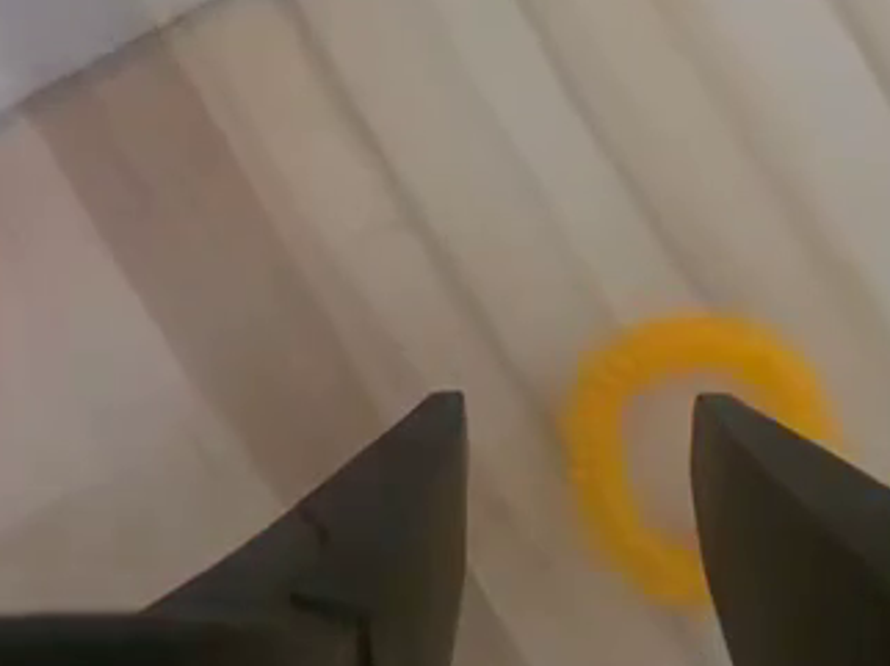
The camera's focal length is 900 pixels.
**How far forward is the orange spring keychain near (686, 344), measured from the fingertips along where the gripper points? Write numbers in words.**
three inches

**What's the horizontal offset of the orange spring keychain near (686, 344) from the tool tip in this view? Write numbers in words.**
one inch right

